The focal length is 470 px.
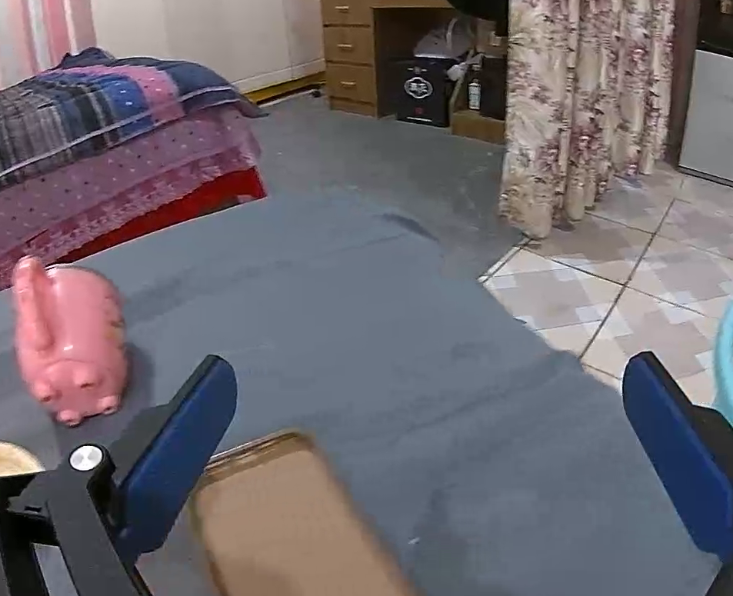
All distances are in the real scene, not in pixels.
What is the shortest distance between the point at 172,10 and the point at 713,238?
2.656 meters

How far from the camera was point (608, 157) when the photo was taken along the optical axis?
1.200m

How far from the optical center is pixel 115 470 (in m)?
0.073

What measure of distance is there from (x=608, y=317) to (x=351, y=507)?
94.1 cm

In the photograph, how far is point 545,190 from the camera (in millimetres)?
1080

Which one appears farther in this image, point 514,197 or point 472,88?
point 472,88

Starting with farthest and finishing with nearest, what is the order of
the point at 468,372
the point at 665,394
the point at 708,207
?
the point at 708,207
the point at 468,372
the point at 665,394

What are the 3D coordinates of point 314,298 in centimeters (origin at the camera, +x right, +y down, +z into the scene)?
(-3.6, 0.1, 32.4)

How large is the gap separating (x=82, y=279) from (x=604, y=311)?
102.4 centimetres

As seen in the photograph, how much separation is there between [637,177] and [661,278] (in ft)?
2.128

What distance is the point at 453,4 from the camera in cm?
147.6

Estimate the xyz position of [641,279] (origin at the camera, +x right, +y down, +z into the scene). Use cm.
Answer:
(68.6, -2.9, 105.3)

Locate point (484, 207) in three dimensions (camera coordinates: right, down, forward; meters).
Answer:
(0.361, -0.277, 1.414)

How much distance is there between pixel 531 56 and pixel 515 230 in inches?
20.69

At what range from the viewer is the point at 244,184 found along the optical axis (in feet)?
4.130

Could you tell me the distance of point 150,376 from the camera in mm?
279

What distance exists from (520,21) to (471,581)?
3.399 feet

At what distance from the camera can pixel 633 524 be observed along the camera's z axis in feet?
0.571

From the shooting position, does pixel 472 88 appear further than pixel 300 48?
No

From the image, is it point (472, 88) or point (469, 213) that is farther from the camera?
point (472, 88)

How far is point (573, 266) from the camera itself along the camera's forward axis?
3.719 ft

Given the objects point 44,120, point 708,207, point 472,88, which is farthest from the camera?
point 472,88

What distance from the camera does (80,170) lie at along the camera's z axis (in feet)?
3.060
